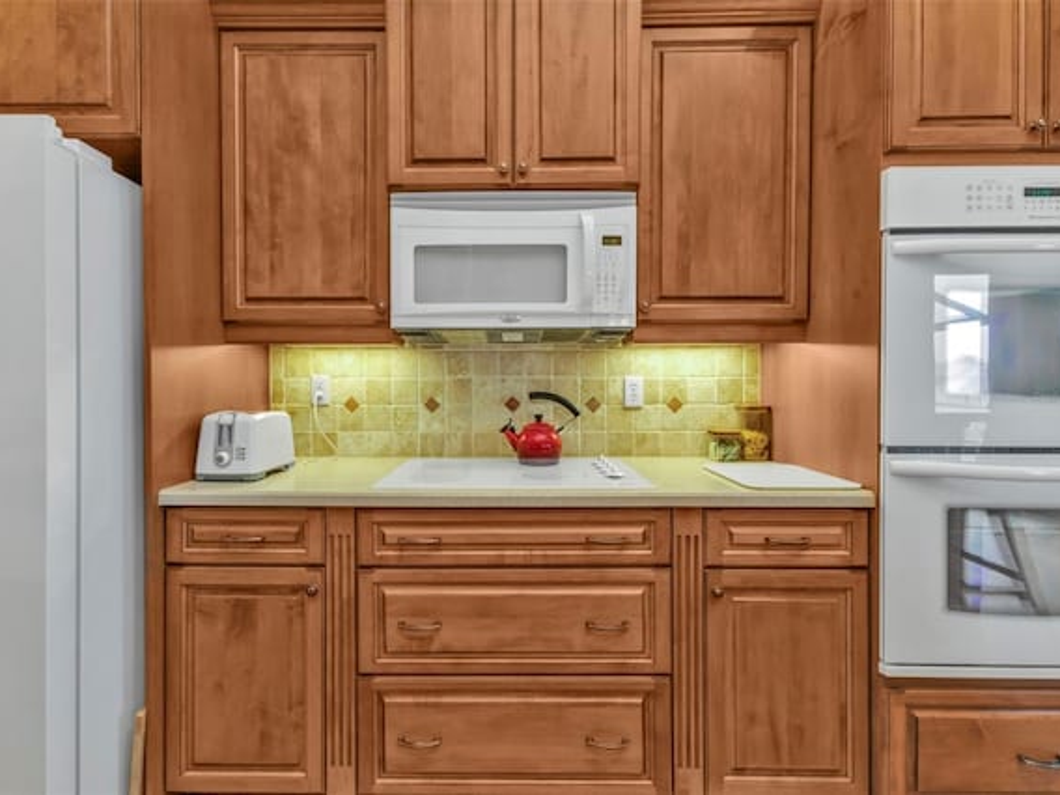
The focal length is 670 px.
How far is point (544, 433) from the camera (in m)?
2.172
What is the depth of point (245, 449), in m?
1.855
